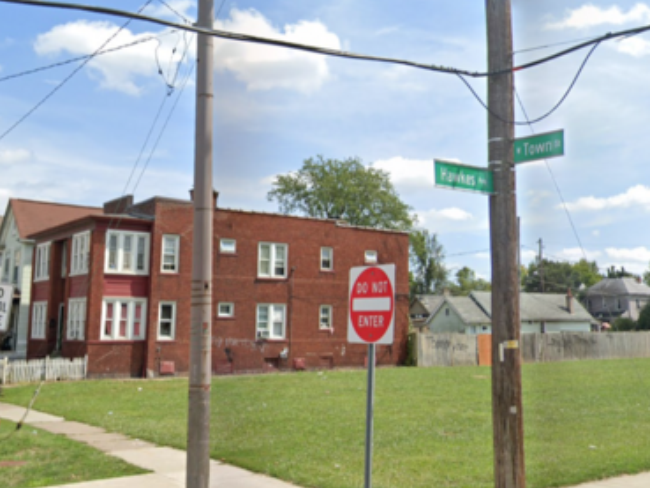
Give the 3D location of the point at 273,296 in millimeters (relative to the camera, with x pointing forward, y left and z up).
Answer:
(41443, 2130, -2412)

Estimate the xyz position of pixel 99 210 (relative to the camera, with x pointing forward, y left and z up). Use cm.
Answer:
(4865, 1185, 200)

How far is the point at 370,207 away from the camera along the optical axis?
77.6 m

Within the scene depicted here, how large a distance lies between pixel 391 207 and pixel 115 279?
140ft

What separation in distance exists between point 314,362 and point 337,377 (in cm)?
808

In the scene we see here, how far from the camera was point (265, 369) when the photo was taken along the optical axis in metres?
40.8

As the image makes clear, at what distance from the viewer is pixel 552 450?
14.4 m

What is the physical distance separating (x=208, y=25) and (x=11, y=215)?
130ft

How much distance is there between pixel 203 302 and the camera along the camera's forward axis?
390 inches

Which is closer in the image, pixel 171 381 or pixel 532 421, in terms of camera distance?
pixel 532 421

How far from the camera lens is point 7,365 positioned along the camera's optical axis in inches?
1382

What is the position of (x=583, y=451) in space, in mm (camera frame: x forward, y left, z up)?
(13967, -4414, -3488)

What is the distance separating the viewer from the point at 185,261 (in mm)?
41196

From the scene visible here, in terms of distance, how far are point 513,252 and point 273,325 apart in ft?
109

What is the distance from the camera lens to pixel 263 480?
12.9 meters

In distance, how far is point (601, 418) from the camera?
60.8 feet

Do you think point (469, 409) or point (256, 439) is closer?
point (256, 439)

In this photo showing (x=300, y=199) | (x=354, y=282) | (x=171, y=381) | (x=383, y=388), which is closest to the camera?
(x=354, y=282)

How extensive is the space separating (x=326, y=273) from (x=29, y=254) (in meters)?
15.1

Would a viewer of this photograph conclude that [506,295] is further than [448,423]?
No

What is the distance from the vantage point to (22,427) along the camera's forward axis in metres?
20.1

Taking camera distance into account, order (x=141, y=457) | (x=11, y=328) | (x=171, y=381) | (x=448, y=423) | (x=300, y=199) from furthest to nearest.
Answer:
(x=300, y=199), (x=11, y=328), (x=171, y=381), (x=448, y=423), (x=141, y=457)

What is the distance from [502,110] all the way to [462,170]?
83cm
